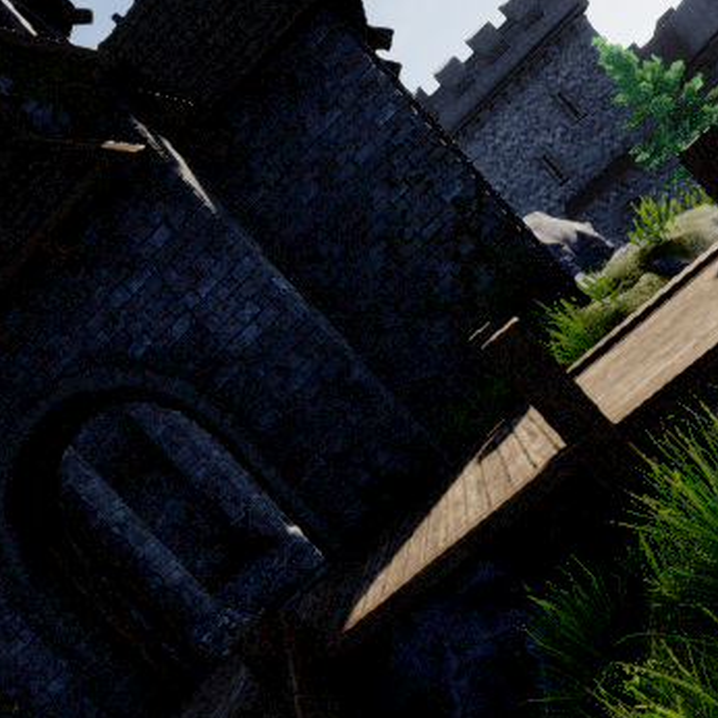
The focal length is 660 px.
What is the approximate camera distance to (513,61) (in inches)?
1607

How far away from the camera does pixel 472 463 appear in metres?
7.03

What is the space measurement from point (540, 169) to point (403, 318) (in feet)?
112

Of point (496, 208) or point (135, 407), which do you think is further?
point (135, 407)

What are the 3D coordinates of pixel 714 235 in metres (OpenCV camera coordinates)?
(4.65, -1.57, 8.96)

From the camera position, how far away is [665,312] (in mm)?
7010

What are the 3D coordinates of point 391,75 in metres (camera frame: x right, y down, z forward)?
(0.49, -4.31, 10.94)

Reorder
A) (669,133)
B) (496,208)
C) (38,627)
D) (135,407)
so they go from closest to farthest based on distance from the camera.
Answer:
(38,627) < (496,208) < (135,407) < (669,133)

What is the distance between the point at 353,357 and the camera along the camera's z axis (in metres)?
7.95

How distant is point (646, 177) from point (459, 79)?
12.3 metres

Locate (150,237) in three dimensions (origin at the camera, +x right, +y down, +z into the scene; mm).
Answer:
(-2371, -1337, 7783)

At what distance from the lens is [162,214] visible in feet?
25.4

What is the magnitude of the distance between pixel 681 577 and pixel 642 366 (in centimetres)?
255

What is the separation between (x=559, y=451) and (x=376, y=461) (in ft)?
10.0

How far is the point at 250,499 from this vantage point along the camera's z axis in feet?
54.0

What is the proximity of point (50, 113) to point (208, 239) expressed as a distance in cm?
226

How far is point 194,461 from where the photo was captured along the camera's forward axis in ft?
54.2

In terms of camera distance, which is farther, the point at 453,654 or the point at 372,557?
the point at 372,557

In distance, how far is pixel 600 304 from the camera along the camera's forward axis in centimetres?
924

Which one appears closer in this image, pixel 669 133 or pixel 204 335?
pixel 204 335

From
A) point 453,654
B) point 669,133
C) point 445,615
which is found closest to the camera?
point 453,654

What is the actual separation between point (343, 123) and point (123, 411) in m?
10.0

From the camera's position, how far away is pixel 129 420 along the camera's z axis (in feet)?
55.8
